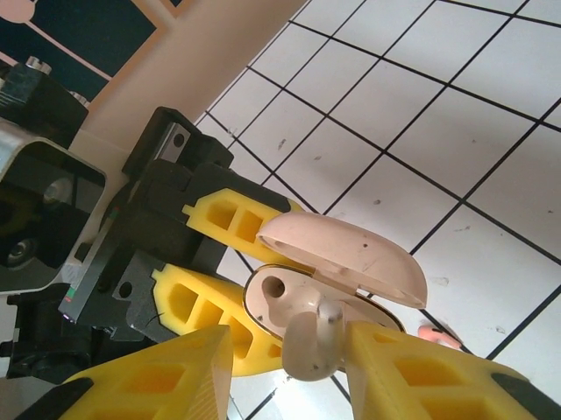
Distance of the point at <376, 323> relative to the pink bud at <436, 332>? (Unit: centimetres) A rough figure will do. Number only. 21
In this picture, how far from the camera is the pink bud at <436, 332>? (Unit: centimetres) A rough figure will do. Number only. 28
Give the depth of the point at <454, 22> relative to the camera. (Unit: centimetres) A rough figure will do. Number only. 40
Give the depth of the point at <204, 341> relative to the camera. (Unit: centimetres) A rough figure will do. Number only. 8
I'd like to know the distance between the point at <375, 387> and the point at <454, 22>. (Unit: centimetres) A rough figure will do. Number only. 47
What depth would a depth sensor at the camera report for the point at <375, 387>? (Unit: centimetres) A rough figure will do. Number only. 6
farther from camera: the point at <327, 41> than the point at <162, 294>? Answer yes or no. yes
